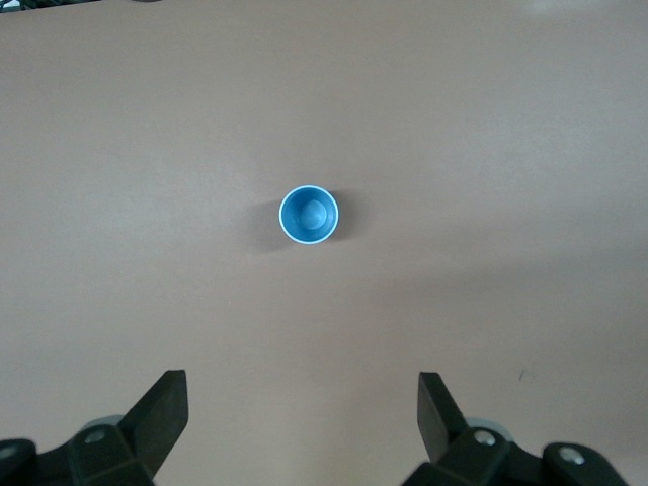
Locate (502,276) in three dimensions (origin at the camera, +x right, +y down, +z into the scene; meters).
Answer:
(0.284, 0.048, 0.632)

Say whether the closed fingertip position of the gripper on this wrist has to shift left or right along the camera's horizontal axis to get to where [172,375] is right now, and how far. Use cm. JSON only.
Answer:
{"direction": "left", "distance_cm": 4.7}

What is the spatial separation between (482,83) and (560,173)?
0.620 feet

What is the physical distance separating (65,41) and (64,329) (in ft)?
1.472

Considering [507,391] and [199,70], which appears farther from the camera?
[507,391]

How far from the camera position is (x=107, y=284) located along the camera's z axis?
0.624 metres

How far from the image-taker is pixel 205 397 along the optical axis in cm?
64.3

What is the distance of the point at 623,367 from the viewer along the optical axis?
2.129 ft

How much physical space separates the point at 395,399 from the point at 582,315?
338 mm

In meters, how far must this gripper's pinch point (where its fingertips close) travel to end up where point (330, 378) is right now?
0.503

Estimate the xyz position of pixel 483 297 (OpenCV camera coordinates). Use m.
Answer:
(0.254, 0.081, 0.635)

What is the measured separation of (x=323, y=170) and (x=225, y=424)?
0.447 m

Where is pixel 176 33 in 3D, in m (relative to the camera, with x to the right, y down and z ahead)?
(-0.229, -0.325, 0.591)

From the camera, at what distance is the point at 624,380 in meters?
0.651

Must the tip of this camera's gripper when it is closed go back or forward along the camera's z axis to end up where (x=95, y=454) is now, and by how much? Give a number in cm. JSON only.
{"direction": "back", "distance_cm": 6.7}

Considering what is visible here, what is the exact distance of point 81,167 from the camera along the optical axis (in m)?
0.607

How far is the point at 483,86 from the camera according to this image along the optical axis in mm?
605

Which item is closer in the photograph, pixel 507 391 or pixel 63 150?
pixel 63 150

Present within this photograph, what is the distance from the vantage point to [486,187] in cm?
61.9

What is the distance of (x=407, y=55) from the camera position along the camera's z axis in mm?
599

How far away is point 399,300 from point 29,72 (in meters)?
0.670

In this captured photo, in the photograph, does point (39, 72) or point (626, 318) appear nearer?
point (39, 72)

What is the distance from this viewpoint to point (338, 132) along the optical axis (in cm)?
60.8

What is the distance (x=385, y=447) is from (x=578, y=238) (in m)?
0.467

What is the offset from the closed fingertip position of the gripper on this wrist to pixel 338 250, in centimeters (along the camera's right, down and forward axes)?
(2.9, -5.7, 46.1)
